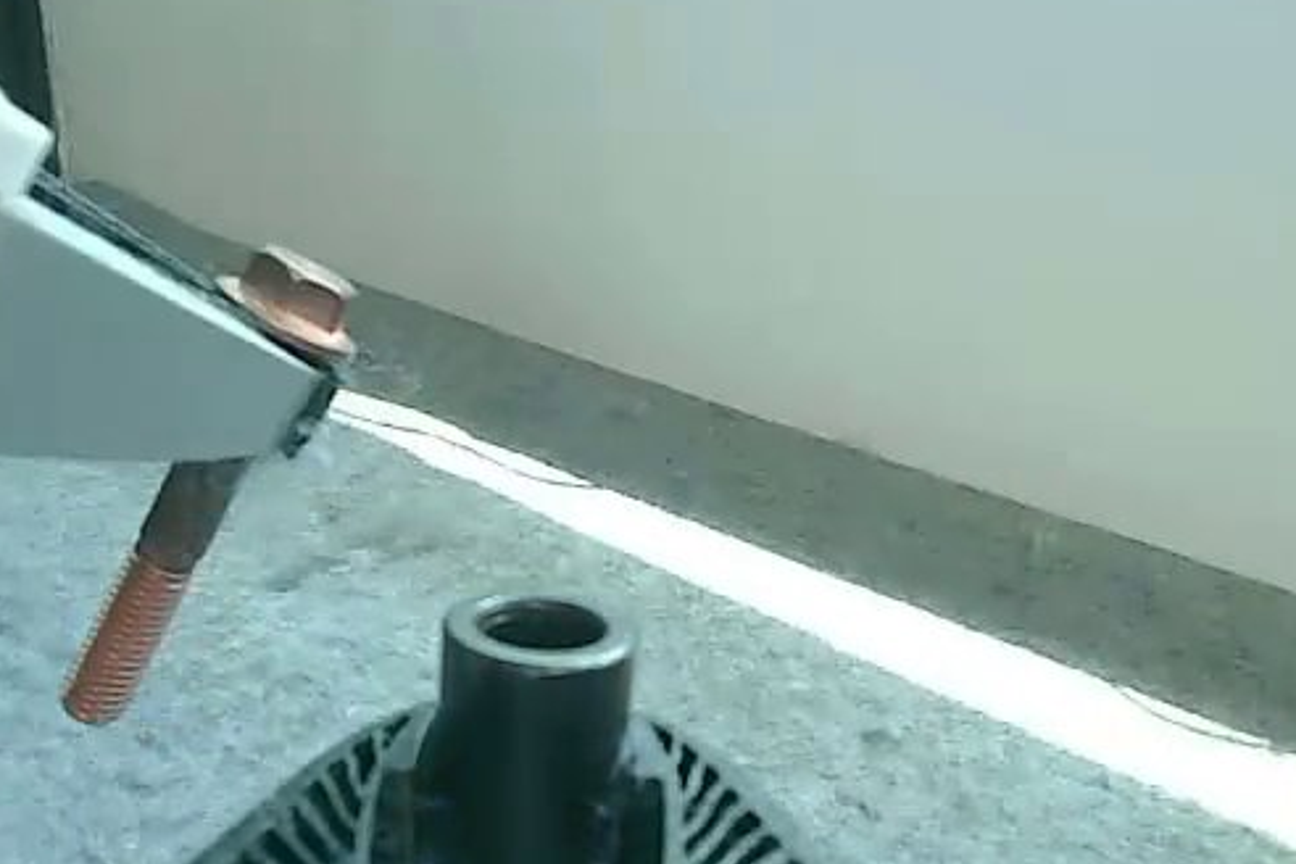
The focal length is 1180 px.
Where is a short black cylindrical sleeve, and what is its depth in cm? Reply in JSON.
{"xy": [541, 683], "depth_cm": 10.5}
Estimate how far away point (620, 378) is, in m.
0.550
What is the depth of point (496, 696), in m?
0.106
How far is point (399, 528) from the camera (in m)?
0.420
